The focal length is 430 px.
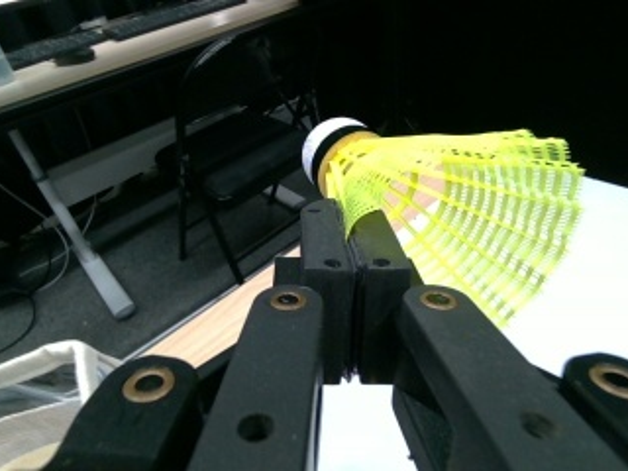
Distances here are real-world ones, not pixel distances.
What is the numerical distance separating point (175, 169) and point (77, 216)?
74.3 cm

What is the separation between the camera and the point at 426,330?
6.7 centimetres

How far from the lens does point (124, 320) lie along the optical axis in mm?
1367

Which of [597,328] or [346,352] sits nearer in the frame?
[346,352]

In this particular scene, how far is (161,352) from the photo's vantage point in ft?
1.430

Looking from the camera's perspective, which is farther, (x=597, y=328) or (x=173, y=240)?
(x=173, y=240)

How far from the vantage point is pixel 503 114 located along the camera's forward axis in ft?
3.984

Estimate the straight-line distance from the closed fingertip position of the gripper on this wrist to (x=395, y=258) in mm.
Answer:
27

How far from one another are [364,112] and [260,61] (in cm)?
61.9

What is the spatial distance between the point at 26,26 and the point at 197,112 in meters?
0.921

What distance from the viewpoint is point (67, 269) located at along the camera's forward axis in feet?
5.285

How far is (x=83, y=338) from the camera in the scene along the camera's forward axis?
1.331 meters

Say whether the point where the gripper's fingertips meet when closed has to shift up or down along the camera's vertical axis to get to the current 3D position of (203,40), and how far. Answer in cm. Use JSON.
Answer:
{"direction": "up", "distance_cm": 49.1}

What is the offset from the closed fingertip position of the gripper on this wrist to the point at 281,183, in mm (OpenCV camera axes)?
(-151, -229, 1750)

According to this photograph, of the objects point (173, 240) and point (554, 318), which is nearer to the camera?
point (554, 318)

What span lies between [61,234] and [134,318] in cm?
53.4

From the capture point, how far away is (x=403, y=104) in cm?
148.0

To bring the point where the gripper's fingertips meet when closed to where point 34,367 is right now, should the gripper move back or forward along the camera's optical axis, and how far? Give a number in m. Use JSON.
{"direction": "forward", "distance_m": 0.048}

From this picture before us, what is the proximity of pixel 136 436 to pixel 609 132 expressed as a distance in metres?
1.210

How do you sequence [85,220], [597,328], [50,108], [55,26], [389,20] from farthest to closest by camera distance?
[85,220] > [55,26] > [389,20] > [50,108] > [597,328]

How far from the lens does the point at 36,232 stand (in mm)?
1709

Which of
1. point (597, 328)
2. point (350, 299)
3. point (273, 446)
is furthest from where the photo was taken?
point (597, 328)

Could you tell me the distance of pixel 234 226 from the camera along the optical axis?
65.59 inches

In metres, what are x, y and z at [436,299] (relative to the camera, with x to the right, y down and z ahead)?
(0.022, 0.012, 0.077)

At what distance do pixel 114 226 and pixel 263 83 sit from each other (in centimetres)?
108.0

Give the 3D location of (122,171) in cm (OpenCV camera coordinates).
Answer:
(-69.8, -23.3, 154.4)

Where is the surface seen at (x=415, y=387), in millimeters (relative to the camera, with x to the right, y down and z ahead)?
(18, 27, 75)
